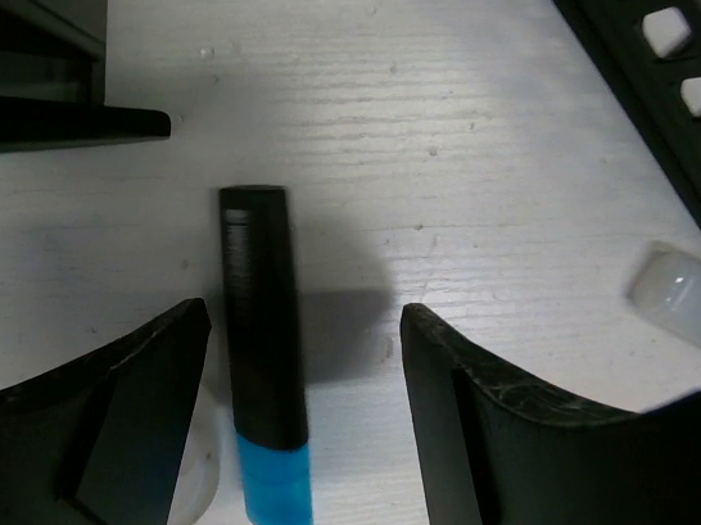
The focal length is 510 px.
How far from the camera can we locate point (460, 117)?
15.3 cm

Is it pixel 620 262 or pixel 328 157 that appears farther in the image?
pixel 620 262

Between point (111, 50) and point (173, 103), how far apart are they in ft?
0.068

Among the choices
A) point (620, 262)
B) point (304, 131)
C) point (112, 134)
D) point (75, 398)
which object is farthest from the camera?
point (620, 262)

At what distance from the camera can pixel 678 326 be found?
6.94 inches

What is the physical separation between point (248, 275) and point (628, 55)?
123 millimetres

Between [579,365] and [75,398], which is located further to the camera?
[579,365]

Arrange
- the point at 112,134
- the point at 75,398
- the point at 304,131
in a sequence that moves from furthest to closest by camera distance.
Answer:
the point at 304,131 → the point at 112,134 → the point at 75,398

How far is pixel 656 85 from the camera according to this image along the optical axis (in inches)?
5.69

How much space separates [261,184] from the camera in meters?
0.146

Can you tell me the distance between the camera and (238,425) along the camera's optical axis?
15.1 centimetres

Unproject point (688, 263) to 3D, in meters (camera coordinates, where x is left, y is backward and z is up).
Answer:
(-0.110, -0.170, 0.000)

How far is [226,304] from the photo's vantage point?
5.73 inches

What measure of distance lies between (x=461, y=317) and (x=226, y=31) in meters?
0.113

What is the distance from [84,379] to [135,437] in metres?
0.016

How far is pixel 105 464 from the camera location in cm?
8.0

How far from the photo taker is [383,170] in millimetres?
152

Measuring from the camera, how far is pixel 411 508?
183 millimetres

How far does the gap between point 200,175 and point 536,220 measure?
106mm

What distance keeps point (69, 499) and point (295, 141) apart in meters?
0.106

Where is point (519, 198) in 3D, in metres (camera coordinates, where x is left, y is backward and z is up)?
(-0.053, -0.163, 0.020)

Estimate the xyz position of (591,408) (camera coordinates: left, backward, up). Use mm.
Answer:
(-34, -74, -21)

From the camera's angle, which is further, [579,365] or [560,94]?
[579,365]
